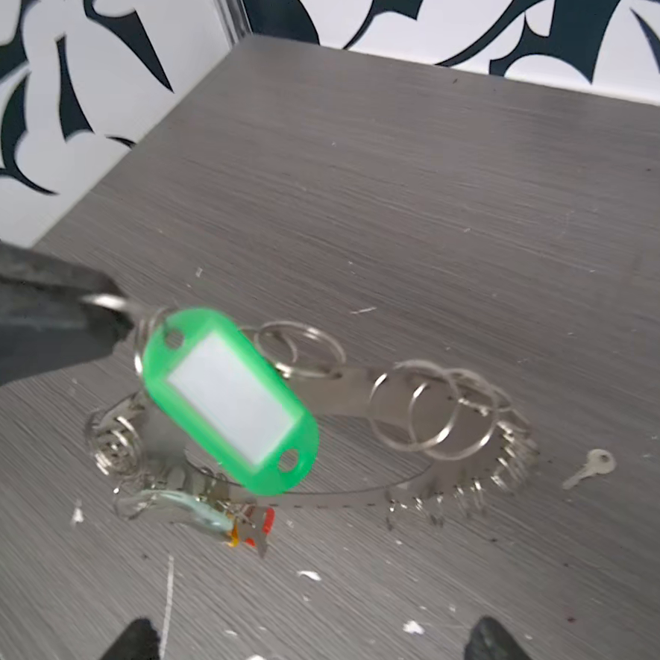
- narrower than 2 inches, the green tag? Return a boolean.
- True
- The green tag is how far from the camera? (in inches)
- Roughly 4.3 inches.
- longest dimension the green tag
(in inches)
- Roughly 1.9 inches.
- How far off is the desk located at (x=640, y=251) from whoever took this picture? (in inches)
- Roughly 16.4 inches.
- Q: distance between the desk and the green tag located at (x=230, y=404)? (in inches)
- Roughly 17.0 inches.
